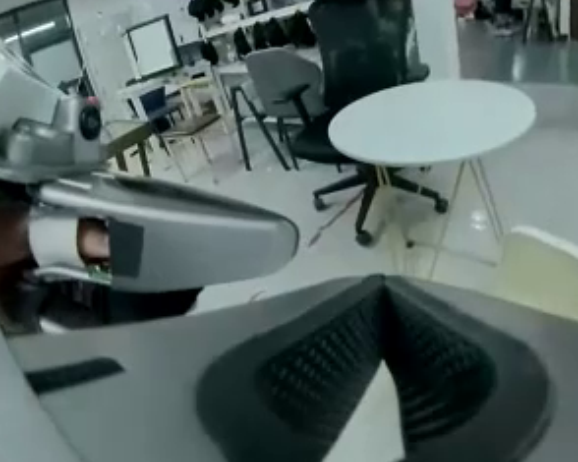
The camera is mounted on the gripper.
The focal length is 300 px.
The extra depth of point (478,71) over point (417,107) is 1.0 meters.
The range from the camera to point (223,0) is 1.9 meters.
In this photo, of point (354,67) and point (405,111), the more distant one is point (354,67).
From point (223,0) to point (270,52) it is 1.2 meters.
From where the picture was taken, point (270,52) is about 1.3 meters away.
